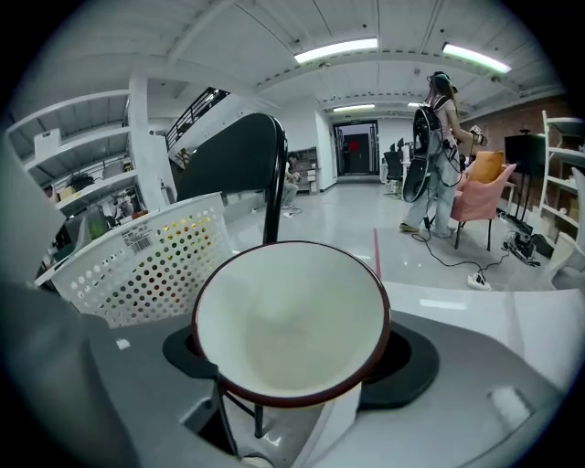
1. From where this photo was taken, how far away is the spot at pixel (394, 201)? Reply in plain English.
From the viewpoint of this photo, the spot at pixel (394, 201) is 225.4 centimetres away.
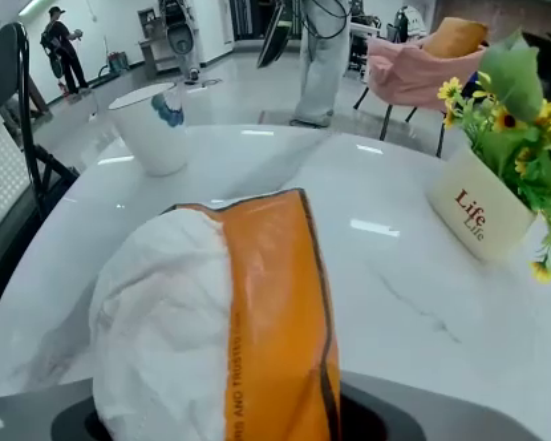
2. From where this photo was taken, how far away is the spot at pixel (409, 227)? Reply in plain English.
From the viewpoint of this photo, the spot at pixel (409, 227) is 20.1 centimetres away.
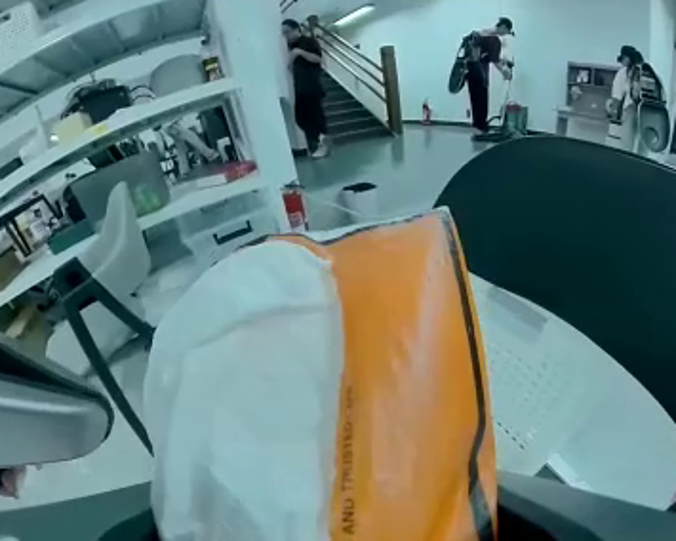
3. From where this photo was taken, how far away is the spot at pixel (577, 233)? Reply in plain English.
From the viewpoint of this photo, the spot at pixel (577, 233) is 24.3 centimetres away.
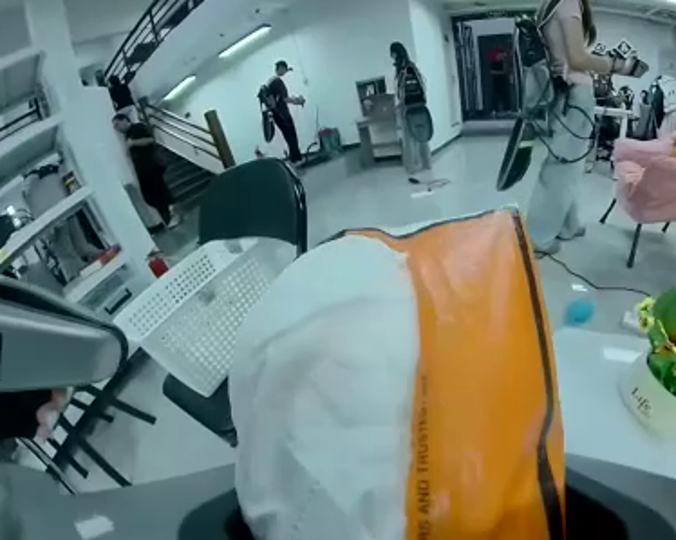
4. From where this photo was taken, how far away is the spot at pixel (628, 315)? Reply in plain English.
From the viewpoint of this photo, the spot at pixel (628, 315) is 70.0 centimetres away.
